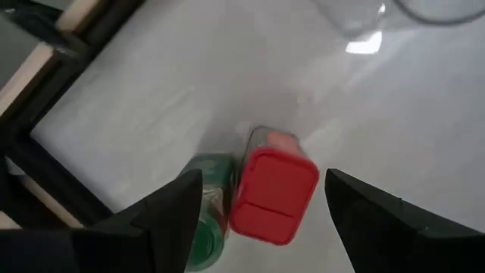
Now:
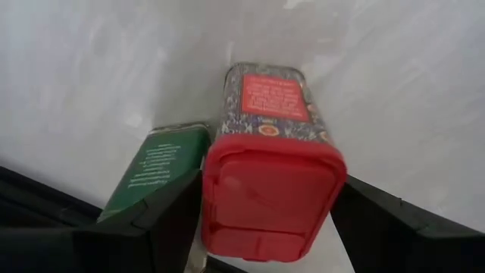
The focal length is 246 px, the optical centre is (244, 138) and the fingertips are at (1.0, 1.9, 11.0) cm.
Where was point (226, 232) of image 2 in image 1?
[247, 206]
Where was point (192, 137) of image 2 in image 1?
[226, 160]
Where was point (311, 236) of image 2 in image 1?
[298, 220]
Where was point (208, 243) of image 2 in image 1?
[233, 215]
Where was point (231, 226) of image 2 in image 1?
[251, 202]
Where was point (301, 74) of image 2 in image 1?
[299, 139]
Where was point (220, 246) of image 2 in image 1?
[240, 218]
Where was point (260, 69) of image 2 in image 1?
[275, 130]
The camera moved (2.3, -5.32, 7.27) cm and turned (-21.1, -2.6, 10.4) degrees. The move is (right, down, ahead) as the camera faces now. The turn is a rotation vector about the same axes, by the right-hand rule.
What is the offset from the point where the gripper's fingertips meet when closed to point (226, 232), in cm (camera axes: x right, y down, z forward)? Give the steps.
Match in image 1: (247, 206)
Lens distortion: small
Without the rotation = (247, 206) rotated by (21.1, 2.6, -10.4) degrees = (262, 112)
Parallax in y = 112 - 232 = -120 px
Pixels from centre = 112 - 138 = -26 px
Depth = (focal length · move down - pixels from centre · move ahead) / parallax = (246 · (-5.32) - (-26) · 7.27) / (-120) = (-1308.72 - (-189.02)) / (-120) = -1119.7 / (-120) = 9.3 cm
Right of the camera = (x - centre x) · depth / focal length = (226 - 244) · 9.3 / 246 = -0.7 cm
Down from the camera = (y - centre y) · depth / focal length = (232 - 138) · 9.3 / 246 = 3.6 cm
From the fingertips = (right, down, depth) - fingertips = (-0.7, 3.6, 9.3) - (1.0, 1.9, 11.0) = (-1.7, 1.7, -1.7) cm
If I closed now, would that point be between the fingertips? yes
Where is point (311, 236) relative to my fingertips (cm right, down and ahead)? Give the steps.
Match in image 1: (298, 220)
Lens distortion: small
Without the rotation = (298, 220) rotated by (21.1, 2.6, -10.4) degrees = (313, 116)
Parallax in y = 116 - 236 = -120 px
Pixels from centre = 116 - 138 = -22 px
Depth = (focal length · move down - pixels from centre · move ahead) / parallax = (246 · (-5.32) - (-22) · 7.27) / (-120) = (-1308.72 - (-159.94)) / (-120) = -1148.78 / (-120) = 9.6 cm
Right of the camera = (x - centre x) · depth / focal length = (311 - 244) · 9.6 / 246 = 2.6 cm
Down from the camera = (y - centre y) · depth / focal length = (236 - 138) · 9.6 / 246 = 3.8 cm
From the fingertips = (right, down, depth) - fingertips = (2.6, 3.8, 9.6) - (1.0, 1.9, 11.0) = (1.6, 1.9, -1.4) cm
If I closed now, would that point be between the fingertips? maybe
